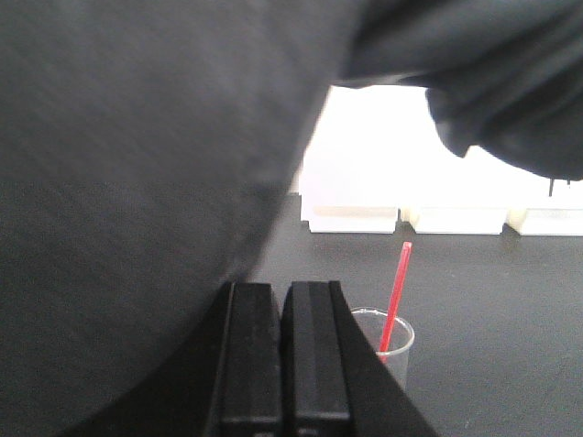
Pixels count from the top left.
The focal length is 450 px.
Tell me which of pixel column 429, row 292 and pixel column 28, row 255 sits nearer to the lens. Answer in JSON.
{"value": "pixel column 28, row 255"}
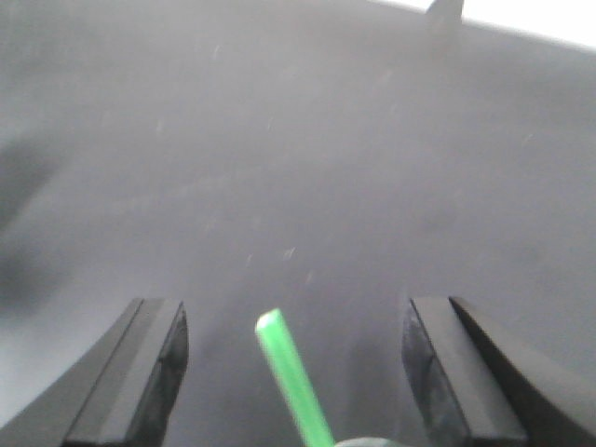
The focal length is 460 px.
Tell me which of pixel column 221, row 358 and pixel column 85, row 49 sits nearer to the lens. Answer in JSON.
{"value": "pixel column 221, row 358"}
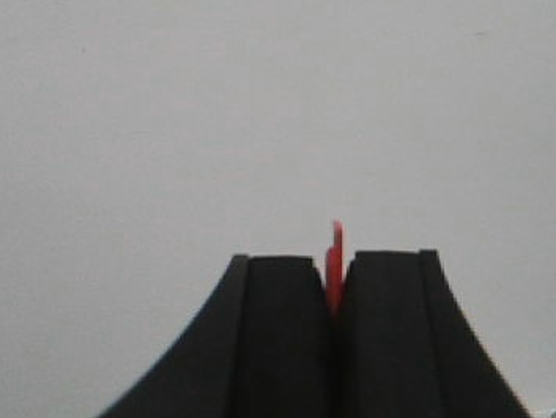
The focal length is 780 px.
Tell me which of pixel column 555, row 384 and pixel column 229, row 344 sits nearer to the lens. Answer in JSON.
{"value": "pixel column 229, row 344"}
